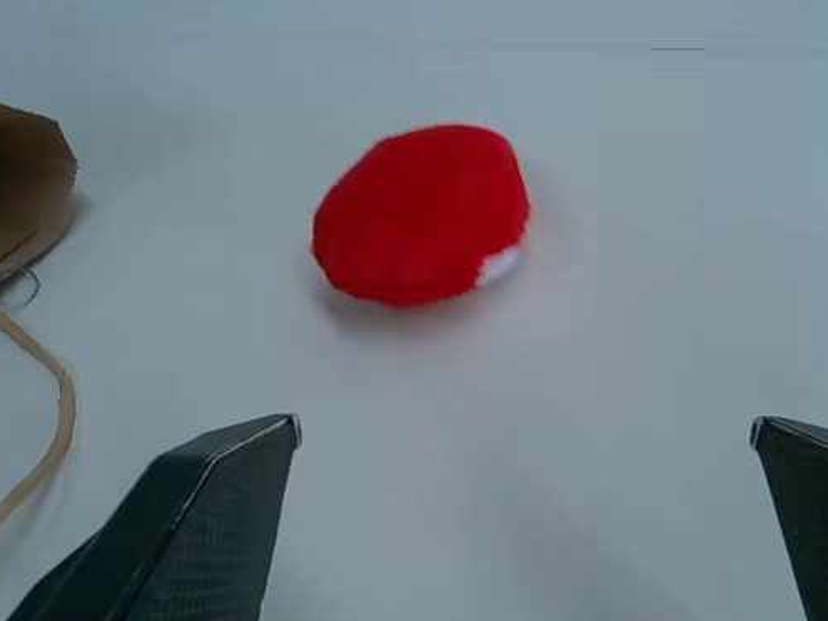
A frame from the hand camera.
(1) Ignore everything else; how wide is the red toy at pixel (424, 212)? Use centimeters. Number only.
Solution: 6.7
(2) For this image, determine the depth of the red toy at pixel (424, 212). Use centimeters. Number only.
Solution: 18.6
